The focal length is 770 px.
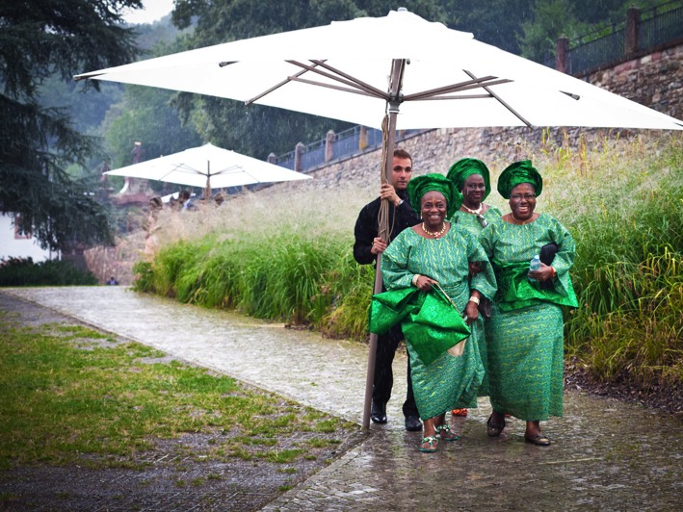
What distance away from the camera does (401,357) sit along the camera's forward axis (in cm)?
742

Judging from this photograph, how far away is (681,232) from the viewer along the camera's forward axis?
6465 mm

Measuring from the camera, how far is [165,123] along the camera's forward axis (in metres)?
55.7

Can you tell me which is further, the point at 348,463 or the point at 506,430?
the point at 506,430

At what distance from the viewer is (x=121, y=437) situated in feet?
14.8

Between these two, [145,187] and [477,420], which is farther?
[145,187]

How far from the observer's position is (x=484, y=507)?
3.36 m

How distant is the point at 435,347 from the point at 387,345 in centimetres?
79

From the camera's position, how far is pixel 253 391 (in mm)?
5935

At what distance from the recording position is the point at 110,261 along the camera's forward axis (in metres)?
36.4

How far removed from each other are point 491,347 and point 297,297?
206 inches

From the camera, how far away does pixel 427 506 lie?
336 centimetres

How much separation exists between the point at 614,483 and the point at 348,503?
52.0 inches

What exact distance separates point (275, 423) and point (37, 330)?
502 centimetres

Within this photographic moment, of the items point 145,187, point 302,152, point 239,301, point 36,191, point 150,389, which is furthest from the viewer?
point 145,187

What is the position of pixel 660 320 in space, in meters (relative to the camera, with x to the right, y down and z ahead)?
(2.40, 0.49, 5.76)

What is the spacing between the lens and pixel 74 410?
16.8ft

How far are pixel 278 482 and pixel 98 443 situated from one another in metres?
1.22

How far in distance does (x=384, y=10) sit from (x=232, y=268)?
2374 cm

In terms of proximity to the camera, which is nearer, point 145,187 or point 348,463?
point 348,463

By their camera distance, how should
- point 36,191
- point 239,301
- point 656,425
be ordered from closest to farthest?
1. point 656,425
2. point 239,301
3. point 36,191

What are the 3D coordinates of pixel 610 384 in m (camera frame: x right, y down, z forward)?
(2.04, 0.98, 5.82)

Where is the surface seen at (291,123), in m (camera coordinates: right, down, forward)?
(-2.35, -6.21, 35.99)
